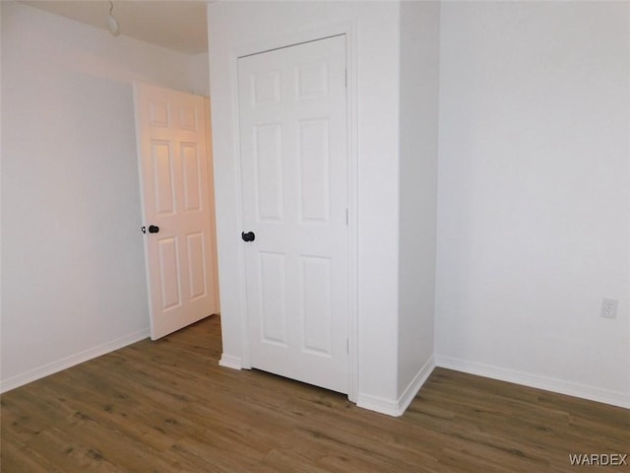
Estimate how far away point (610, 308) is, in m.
2.238
